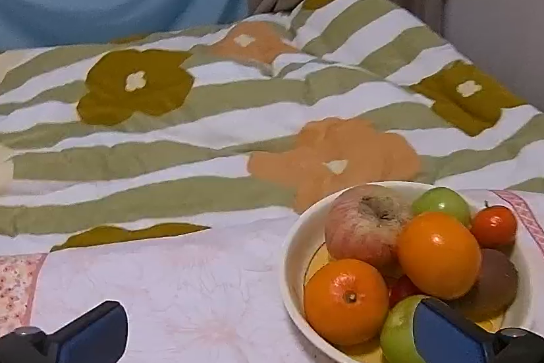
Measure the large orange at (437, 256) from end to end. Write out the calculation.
Physical size: about 5.0 cm
Edges: (414, 283), (465, 226)
Size in the image = sqrt((465 - 414)^2 + (283 - 226)^2) = 76 px
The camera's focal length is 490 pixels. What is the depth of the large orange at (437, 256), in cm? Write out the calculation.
Depth = focal length * physical size / size in the image = 490 * 5.0 / 76 = 32.2 cm
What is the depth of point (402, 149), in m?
0.80
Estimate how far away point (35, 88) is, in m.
1.03
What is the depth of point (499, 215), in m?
0.35
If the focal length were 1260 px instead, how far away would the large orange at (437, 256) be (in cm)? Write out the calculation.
Depth = focal length * physical size / size in the image = 1260 * 5.0 / 76 = 82.9 cm
